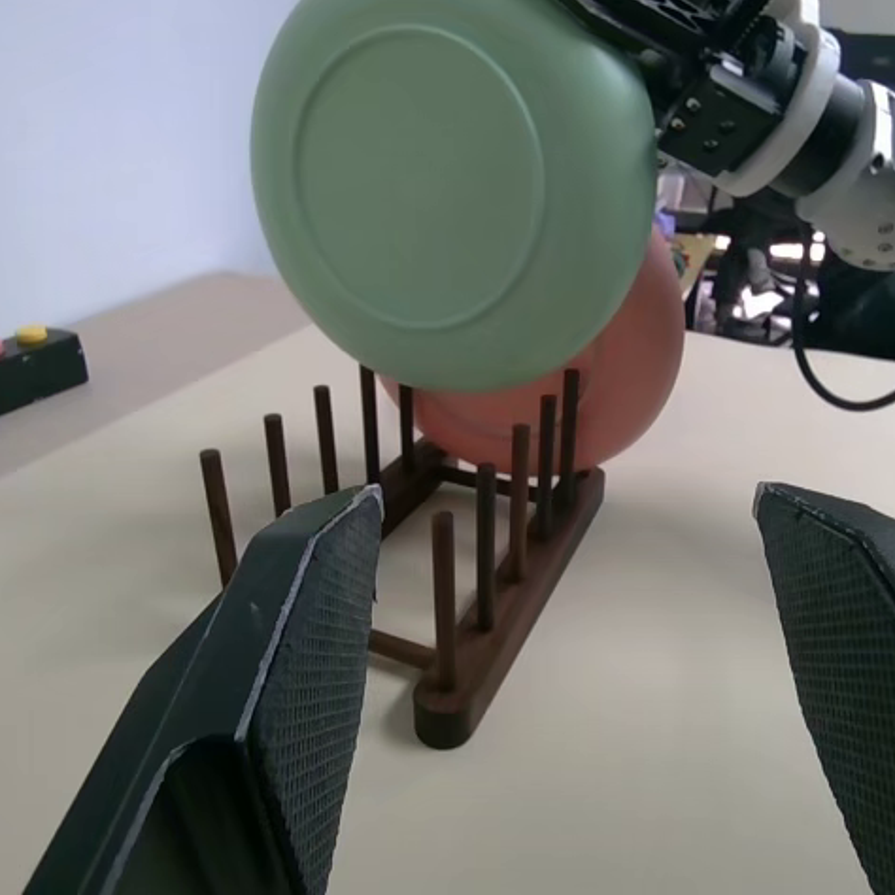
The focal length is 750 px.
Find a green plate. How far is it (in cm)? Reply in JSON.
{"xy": [455, 148], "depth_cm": 26.7}
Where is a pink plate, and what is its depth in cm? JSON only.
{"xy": [627, 367], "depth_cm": 37.1}
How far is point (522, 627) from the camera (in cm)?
32.7
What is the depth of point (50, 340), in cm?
57.7
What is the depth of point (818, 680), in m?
0.085
